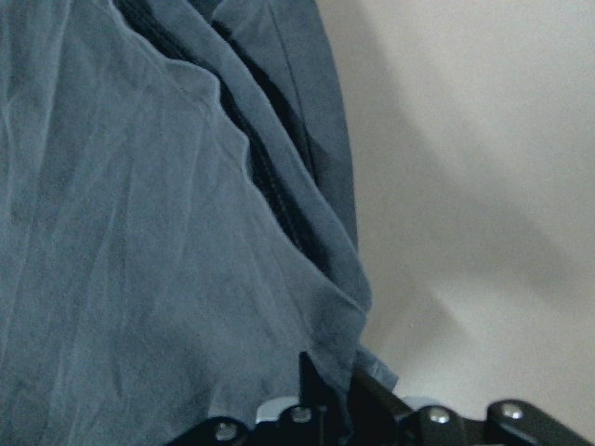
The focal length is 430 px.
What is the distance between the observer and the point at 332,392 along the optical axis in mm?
124

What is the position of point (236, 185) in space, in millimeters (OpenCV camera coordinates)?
(-28, -16, 195)

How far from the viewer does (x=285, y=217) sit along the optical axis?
0.588ft

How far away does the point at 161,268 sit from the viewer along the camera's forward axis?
0.695 ft

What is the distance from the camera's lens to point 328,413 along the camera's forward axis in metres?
0.110

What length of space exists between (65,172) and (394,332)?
17.9 cm

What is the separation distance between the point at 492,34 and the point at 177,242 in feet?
0.561

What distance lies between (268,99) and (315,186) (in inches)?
1.66

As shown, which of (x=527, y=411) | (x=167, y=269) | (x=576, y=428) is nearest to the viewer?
(x=527, y=411)

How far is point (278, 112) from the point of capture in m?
0.179

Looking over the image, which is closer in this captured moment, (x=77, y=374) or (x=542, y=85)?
(x=542, y=85)

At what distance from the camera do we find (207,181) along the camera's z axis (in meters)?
0.203

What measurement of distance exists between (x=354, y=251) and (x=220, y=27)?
112mm

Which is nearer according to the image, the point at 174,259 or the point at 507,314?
the point at 507,314

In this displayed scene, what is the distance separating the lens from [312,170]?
175 millimetres

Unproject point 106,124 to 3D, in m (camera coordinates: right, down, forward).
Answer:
(-0.096, -0.049, 0.214)

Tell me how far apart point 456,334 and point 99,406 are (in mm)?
179

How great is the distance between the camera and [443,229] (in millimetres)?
189

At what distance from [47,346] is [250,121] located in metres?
0.161

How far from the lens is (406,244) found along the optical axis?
193 mm

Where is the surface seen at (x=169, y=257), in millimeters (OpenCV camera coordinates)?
(-63, 18, 211)

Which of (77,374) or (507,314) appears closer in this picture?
(507,314)

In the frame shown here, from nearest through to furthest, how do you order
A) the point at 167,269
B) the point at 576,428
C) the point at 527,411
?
the point at 527,411 < the point at 576,428 < the point at 167,269
